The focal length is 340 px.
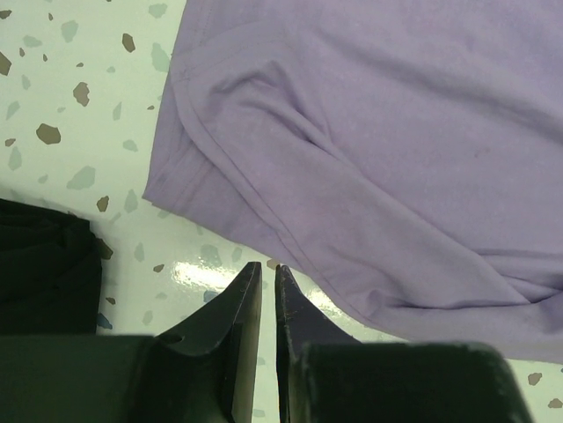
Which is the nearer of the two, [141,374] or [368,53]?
[141,374]

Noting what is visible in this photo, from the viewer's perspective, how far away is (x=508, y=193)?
0.239 m

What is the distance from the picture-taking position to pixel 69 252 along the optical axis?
21.8 cm

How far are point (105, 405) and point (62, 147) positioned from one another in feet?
0.872

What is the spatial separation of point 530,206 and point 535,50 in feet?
0.351

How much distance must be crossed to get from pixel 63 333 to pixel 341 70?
0.258 m

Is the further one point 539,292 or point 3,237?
point 539,292

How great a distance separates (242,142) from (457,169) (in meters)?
0.153

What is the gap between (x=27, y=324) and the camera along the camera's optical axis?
8.12 inches

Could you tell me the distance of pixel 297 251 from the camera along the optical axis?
0.812 ft

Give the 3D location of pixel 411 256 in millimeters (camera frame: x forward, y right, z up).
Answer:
(244, 88, -30)

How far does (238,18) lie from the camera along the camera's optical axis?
239 mm

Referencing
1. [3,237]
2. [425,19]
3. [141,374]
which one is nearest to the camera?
[141,374]

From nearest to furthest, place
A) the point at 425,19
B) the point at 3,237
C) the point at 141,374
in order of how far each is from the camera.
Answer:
the point at 141,374, the point at 3,237, the point at 425,19

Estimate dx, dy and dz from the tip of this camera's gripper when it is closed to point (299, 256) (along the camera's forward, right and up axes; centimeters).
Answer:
(9.9, 1.7, -0.6)

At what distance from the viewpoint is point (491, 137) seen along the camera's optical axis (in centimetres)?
23.7

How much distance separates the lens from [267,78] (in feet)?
0.791

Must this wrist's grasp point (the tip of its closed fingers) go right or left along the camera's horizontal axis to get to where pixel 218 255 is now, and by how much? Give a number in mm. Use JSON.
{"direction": "left", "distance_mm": 42}

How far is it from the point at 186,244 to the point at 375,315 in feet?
0.481

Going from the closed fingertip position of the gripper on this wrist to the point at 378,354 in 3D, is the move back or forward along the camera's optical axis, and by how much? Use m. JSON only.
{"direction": "back", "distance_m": 0.115}

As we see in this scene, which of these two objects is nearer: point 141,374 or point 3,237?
point 141,374

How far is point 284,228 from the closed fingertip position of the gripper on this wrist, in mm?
100

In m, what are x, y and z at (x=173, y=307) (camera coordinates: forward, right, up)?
(0.255, -0.085, -0.069)

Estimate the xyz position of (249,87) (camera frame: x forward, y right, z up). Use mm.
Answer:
(242, -27, 89)

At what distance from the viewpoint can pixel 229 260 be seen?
251 mm

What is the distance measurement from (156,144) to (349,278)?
0.170m

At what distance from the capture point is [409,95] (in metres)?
0.238
